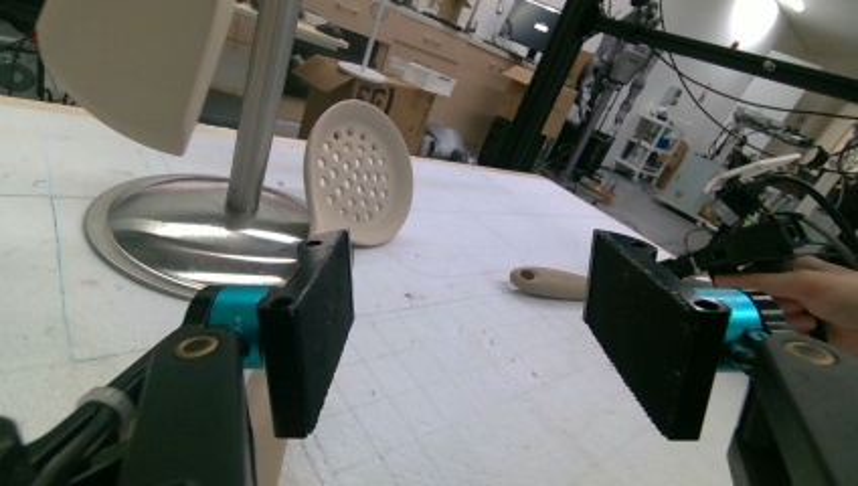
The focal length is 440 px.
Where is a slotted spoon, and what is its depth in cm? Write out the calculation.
Location: (361, 183)
Endpoints: (358, 100), (358, 244)
Span in pixels = 244 − 100 = 144 px
Real span ≈ 10.2 cm
Depth = focal length × real span / span in pixels = 440 × 10.2 / 144 = 31.2 cm
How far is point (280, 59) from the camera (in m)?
0.229
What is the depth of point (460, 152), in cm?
264.8
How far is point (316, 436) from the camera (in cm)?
17.0
